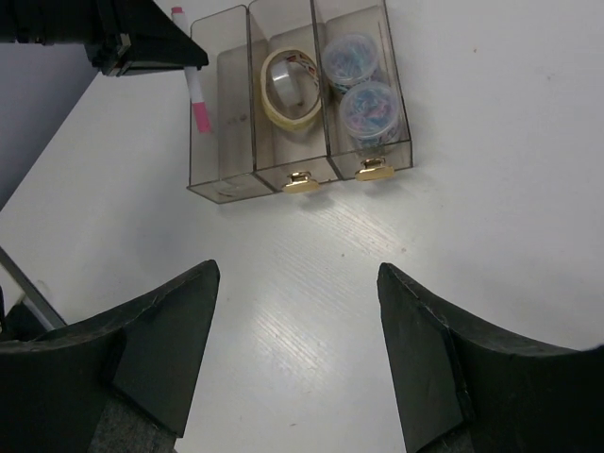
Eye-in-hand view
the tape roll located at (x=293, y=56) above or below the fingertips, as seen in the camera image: above
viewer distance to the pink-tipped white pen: 40.5 centimetres
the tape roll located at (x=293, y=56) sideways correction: 1.7 centimetres to the left
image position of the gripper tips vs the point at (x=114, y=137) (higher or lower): lower
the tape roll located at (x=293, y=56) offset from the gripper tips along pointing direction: 35.2 centimetres
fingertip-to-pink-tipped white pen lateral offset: 11.4 centimetres to the left
